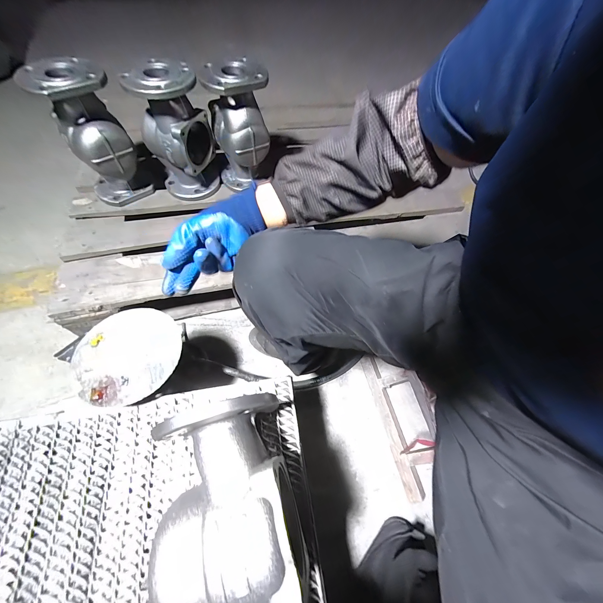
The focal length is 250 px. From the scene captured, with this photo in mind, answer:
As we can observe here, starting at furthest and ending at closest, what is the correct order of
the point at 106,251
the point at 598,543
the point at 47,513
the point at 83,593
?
the point at 106,251
the point at 47,513
the point at 83,593
the point at 598,543

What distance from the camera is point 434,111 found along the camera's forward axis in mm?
227

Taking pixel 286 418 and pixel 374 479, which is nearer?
pixel 286 418

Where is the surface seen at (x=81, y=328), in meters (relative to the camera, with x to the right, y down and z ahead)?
(-0.527, 0.064, 0.606)

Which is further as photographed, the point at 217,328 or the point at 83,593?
the point at 217,328

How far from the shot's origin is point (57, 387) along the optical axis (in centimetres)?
59.2

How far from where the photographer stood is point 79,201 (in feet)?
2.306

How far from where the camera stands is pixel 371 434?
0.607 m

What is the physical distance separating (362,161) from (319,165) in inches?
2.09

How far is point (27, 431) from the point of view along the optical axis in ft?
1.282

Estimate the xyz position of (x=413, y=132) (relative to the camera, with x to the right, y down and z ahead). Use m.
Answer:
(0.111, -0.167, 0.251)

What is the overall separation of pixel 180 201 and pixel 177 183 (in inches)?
2.15

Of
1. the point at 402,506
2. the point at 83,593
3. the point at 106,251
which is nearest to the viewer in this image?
the point at 83,593

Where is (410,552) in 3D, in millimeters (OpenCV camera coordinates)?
(172, 397, 401)

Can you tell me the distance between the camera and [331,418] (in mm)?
612

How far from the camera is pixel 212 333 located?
70.2 cm

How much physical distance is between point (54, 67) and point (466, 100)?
73.4cm

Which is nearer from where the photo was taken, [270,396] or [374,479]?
[270,396]

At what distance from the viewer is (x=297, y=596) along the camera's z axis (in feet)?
0.731

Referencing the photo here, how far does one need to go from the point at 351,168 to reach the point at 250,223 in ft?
0.485

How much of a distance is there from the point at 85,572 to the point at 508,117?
0.662 m

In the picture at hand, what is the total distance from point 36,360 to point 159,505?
53.8 centimetres

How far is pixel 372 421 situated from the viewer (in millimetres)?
625
